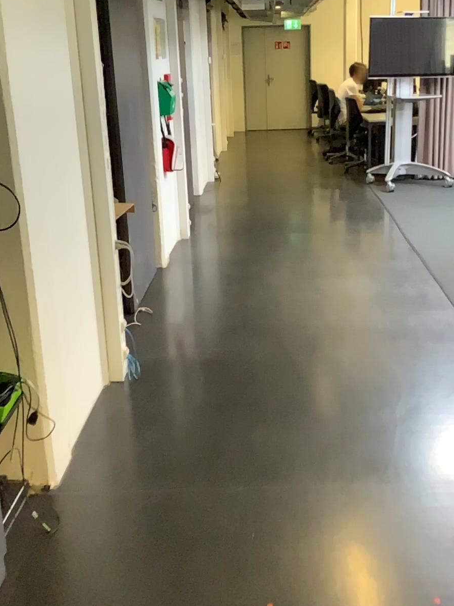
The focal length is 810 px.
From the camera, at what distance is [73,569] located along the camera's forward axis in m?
2.64

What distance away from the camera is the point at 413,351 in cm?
433

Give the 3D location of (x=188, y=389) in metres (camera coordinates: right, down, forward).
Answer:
(-0.19, 0.42, 4.00)

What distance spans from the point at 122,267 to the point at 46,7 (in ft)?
4.85

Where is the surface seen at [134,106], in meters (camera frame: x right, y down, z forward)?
(-0.56, -1.19, 4.93)

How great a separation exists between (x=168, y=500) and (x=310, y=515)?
0.53 meters

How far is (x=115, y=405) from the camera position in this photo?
383cm

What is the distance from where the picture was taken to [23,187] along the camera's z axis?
9.57ft

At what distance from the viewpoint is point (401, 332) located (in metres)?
4.61

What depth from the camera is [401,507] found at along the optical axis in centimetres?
288

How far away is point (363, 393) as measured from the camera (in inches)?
152

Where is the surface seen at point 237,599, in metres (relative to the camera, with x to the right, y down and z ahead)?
(0.03, 0.89, 2.46)

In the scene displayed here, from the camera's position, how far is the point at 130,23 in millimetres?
4822

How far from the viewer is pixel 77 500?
3028mm
